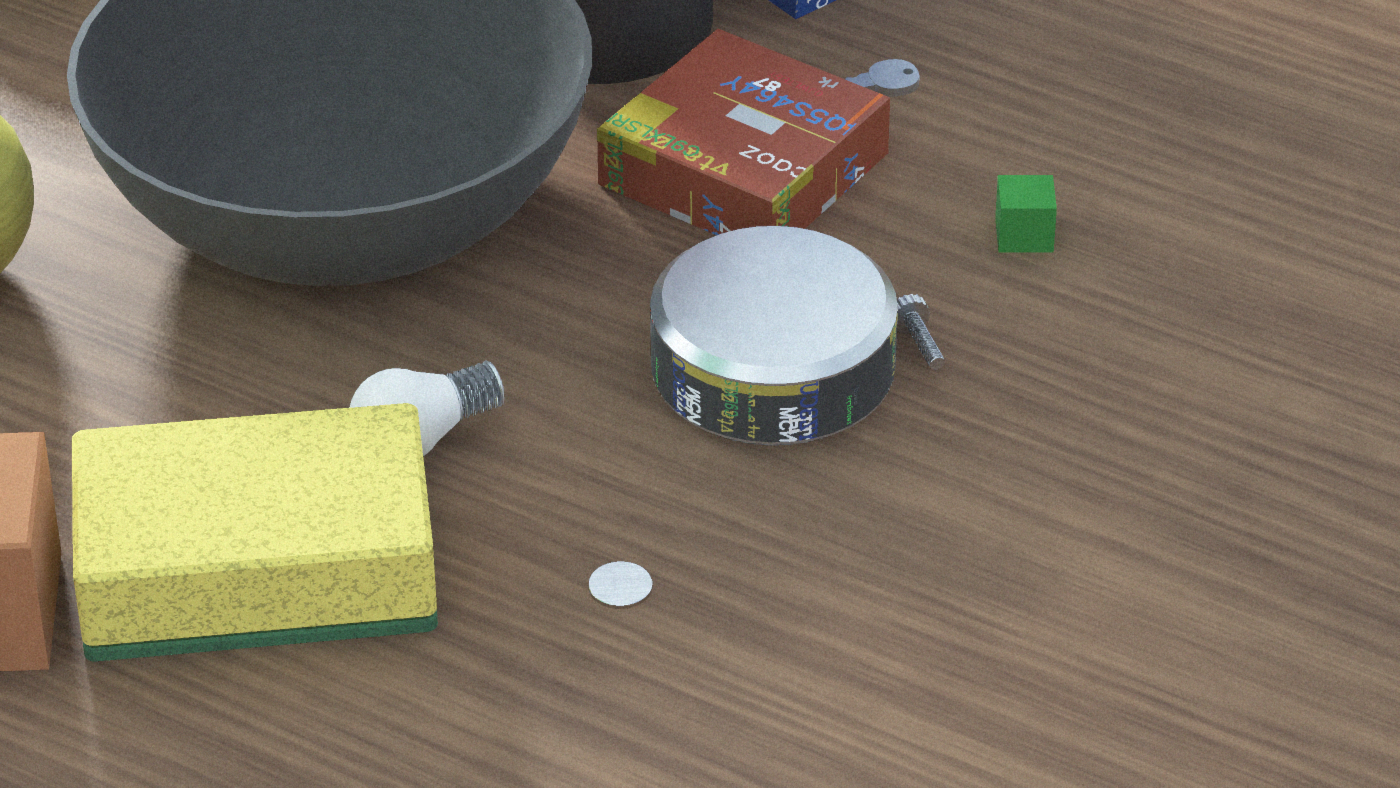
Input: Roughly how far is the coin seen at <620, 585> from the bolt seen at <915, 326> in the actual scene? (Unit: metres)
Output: Around 0.16 m
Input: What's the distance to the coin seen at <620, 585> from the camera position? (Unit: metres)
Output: Around 1.29 m
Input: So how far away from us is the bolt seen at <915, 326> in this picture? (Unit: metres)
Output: Around 1.38 m
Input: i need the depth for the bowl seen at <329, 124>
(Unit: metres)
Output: Around 1.48 m
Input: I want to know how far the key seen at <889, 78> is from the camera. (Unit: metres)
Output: Around 1.50 m
